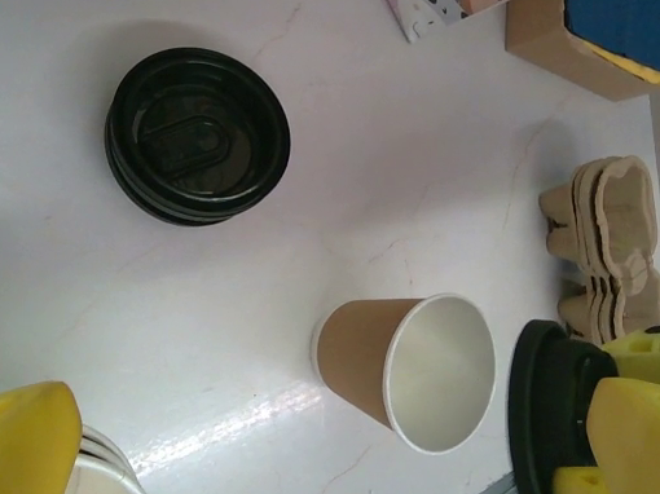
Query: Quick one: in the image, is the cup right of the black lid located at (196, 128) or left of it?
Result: right
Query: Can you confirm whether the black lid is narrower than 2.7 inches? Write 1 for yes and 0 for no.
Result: 0
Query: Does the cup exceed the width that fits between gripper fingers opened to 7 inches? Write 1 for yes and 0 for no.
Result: 0
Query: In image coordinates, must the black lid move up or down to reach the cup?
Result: down
